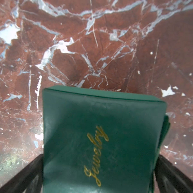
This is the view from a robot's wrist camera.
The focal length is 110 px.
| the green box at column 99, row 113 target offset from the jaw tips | left: 0.0 inches, up: 1.8 inches, back: 0.1 inches |
